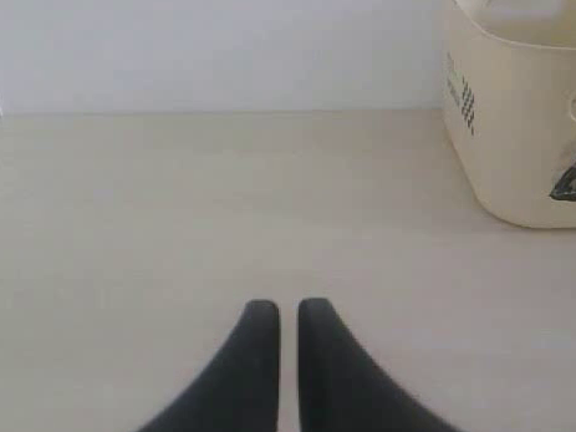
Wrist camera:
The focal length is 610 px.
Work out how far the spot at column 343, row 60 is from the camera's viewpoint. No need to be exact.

25 inches from the camera.

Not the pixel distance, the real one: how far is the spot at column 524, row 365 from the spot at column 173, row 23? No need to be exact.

The distance is about 19 inches.

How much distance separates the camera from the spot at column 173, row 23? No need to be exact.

25 inches or so.

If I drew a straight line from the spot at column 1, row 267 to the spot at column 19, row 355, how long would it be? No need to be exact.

My estimate is 4 inches.

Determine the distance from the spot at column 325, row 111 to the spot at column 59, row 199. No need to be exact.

My estimate is 11 inches.

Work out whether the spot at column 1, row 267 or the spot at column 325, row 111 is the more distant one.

The spot at column 325, row 111 sits farther back.

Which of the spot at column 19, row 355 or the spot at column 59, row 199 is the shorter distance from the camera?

Looks like the spot at column 19, row 355.

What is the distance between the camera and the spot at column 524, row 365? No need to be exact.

14 inches.

